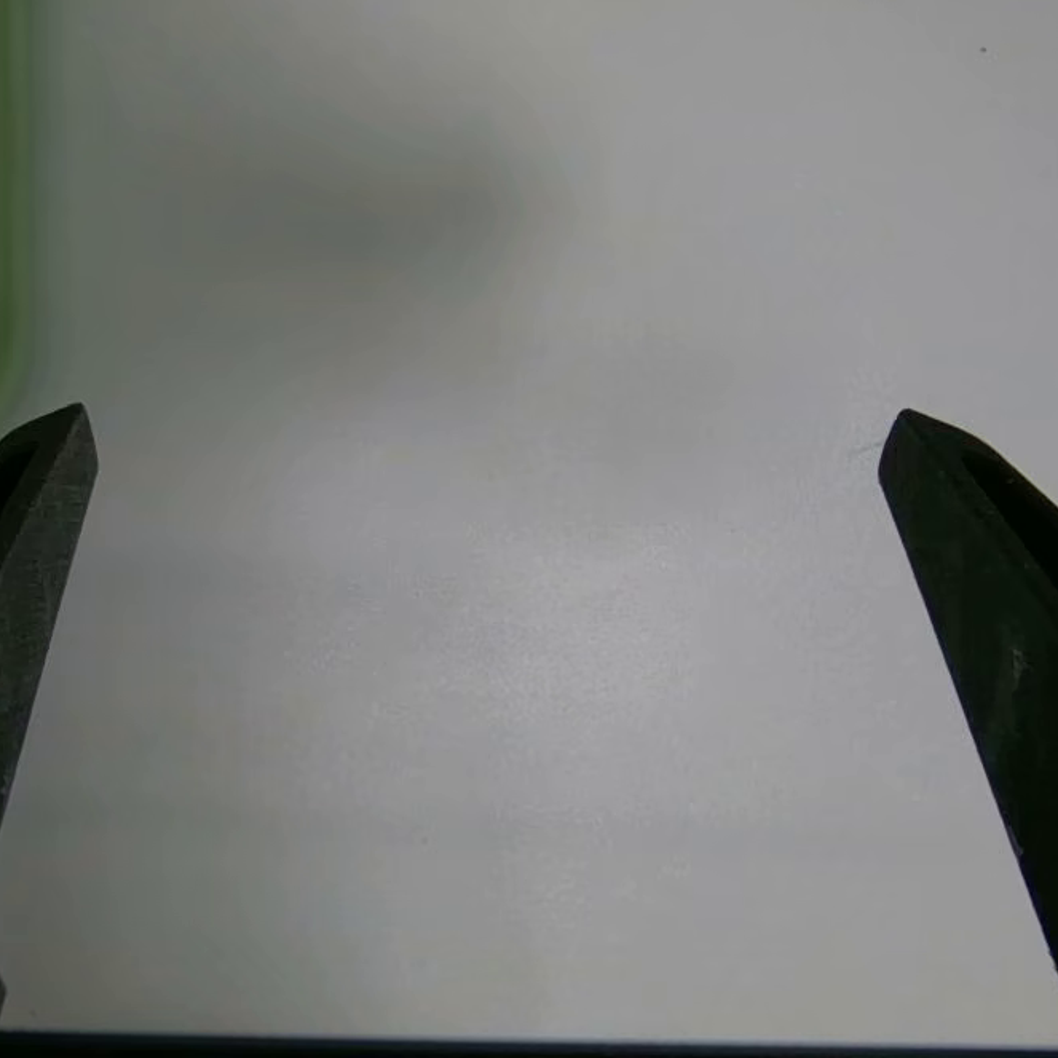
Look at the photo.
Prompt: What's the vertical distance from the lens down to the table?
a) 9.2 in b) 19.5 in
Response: a

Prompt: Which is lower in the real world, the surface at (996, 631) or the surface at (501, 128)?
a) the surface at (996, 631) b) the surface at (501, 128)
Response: b

